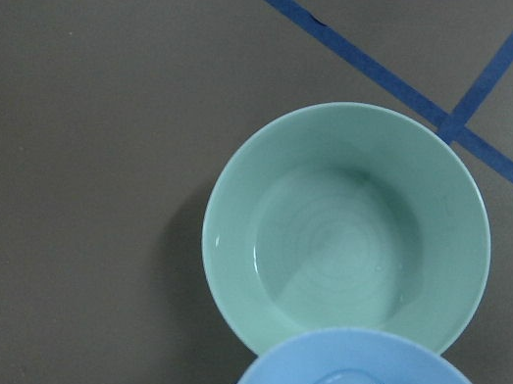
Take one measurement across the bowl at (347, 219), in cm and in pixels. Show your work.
Actual span ≈ 11.9 cm
Opposite edges: (203, 228), (487, 227)
Apparent span = √((487 − 203)² + (228 − 227)²) = 284 px
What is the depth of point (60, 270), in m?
0.232
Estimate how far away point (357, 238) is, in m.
0.230
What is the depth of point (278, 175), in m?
0.224
